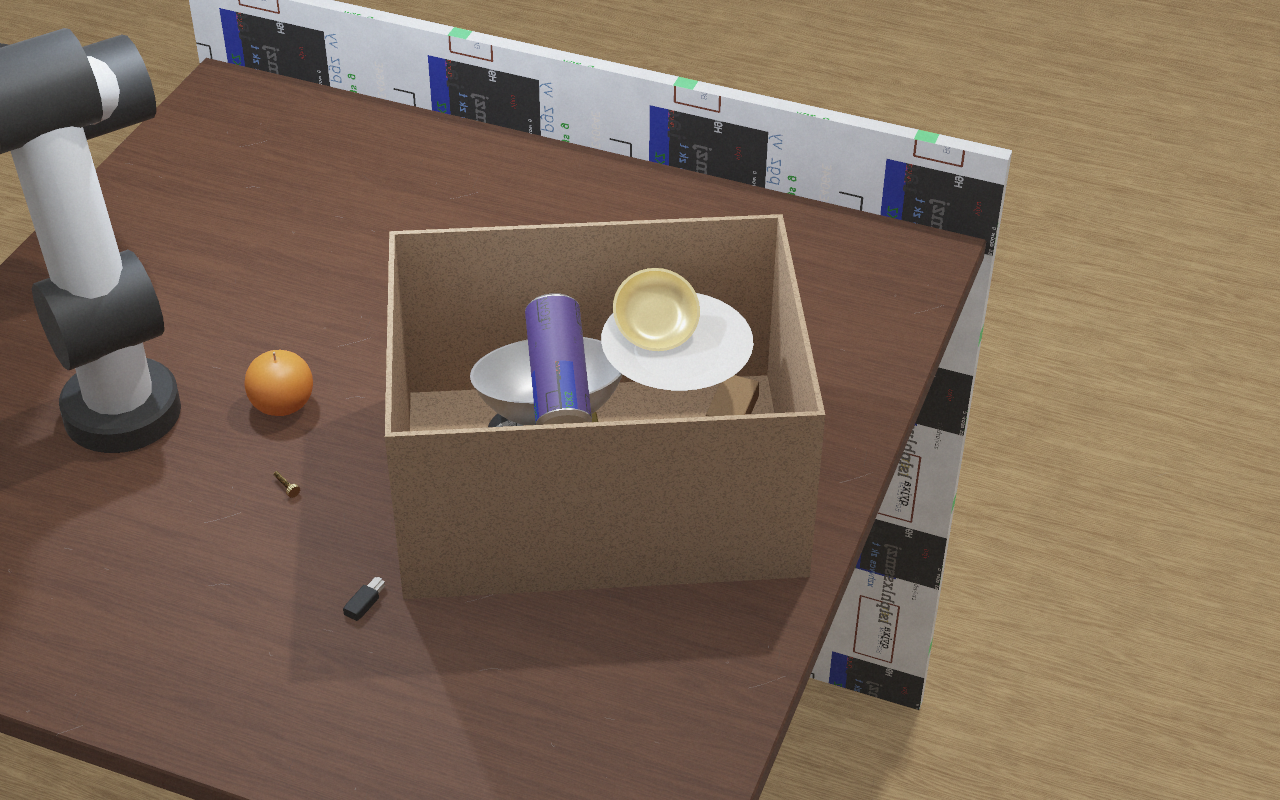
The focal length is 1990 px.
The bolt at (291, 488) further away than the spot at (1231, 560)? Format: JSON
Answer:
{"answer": false}
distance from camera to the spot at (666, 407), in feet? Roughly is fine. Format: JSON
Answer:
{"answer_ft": 7}
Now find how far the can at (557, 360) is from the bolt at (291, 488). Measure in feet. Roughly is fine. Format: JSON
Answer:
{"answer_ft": 1}
